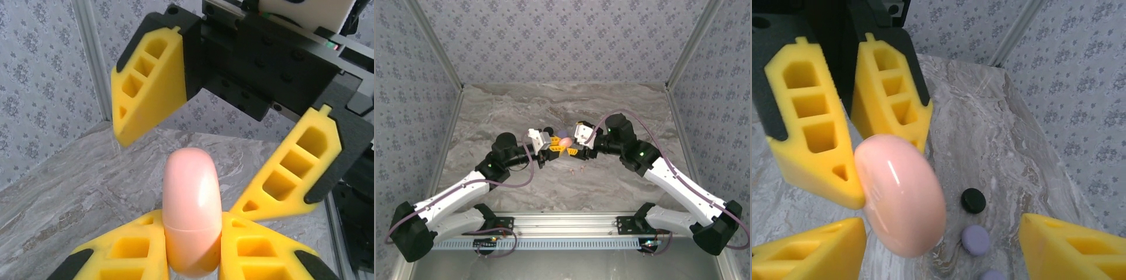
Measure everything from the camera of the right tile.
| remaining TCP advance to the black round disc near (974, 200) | 0.264 meters |
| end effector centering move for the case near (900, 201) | left by 0.013 meters, up by 0.026 meters |
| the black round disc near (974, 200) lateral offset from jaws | right by 0.062 meters |
